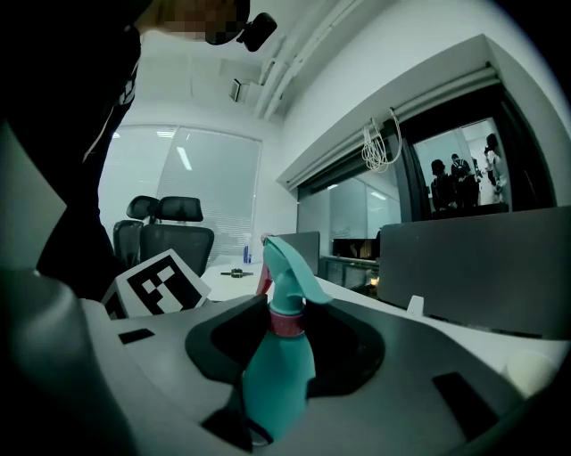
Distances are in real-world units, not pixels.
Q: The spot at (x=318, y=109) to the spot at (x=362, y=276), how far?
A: Approximately 5.6 feet.
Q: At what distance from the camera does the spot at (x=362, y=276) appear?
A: Approximately 4.3 feet.
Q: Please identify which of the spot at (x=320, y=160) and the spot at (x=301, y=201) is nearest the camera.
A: The spot at (x=320, y=160).
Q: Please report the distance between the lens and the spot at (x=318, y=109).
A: Approximately 3.1 feet.
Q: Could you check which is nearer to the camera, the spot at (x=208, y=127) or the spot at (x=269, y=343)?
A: The spot at (x=269, y=343).
